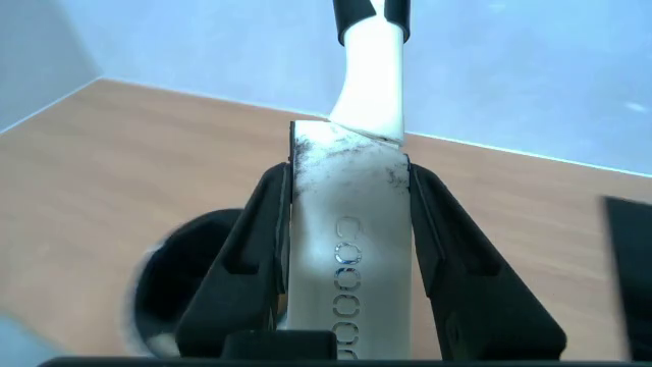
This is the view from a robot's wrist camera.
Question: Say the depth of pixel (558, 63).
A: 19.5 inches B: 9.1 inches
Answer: A

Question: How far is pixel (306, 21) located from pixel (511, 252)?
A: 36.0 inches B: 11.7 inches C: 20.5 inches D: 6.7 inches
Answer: C

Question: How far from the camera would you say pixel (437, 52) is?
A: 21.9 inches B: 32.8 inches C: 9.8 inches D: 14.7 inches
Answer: A

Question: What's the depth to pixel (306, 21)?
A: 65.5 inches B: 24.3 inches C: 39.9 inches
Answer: B

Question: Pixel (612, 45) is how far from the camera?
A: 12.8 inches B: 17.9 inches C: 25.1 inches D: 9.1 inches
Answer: B

